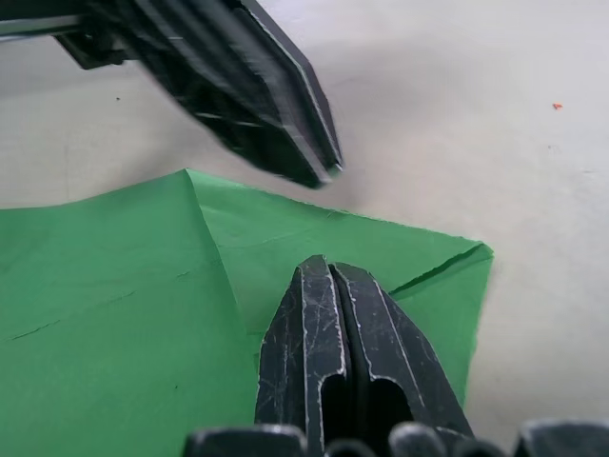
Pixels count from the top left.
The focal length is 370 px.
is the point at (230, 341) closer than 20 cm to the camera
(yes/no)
yes
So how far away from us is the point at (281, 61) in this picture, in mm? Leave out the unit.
94
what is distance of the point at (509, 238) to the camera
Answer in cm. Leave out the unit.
12.1
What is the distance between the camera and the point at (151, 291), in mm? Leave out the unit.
112
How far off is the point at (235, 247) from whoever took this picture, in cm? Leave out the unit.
11.8
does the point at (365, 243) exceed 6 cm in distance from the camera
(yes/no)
yes
